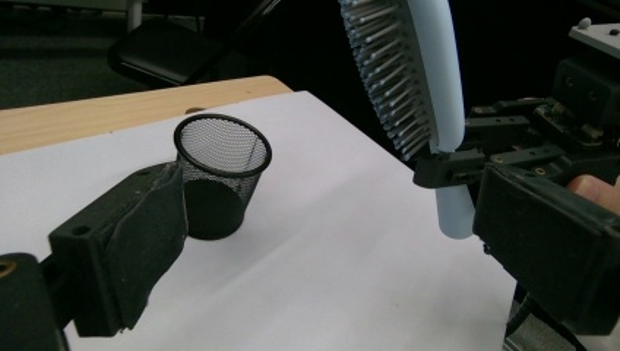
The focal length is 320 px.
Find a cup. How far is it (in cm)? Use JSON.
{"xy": [222, 146], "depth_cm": 34.2}
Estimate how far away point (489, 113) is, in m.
0.229
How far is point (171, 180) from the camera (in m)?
0.079
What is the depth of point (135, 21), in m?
1.462
